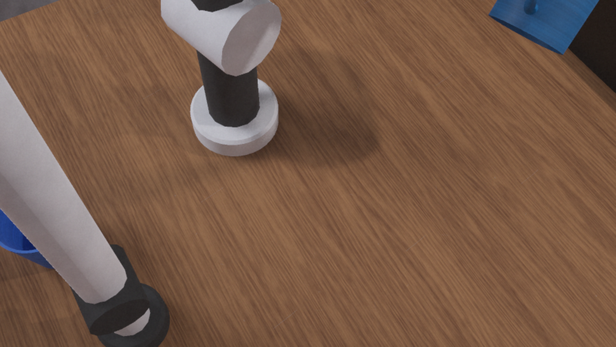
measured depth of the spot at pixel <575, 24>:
21.7 inches.
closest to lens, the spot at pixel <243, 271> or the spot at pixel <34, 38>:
The spot at pixel <243, 271>.
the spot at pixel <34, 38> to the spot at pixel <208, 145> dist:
13.0 inches.
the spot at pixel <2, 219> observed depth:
25.1 inches.
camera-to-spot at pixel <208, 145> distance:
29.7 inches.
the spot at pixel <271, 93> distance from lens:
30.3 inches.
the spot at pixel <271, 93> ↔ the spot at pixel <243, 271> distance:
9.3 inches.
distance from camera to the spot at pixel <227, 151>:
29.5 inches.
